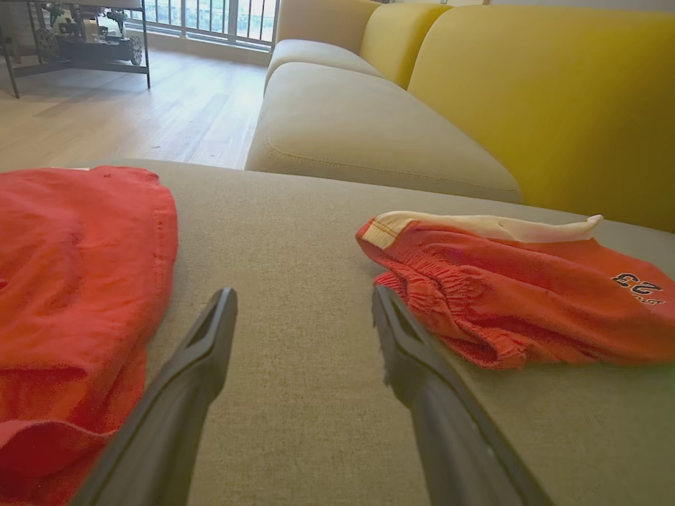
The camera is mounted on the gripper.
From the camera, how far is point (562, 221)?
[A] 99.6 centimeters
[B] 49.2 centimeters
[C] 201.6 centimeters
[B] 49.2 centimeters

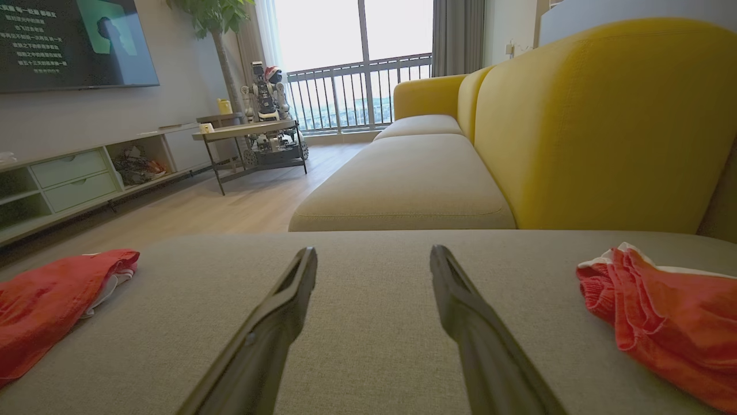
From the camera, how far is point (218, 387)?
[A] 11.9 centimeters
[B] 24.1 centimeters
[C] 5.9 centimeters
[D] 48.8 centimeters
[C] 5.9 centimeters

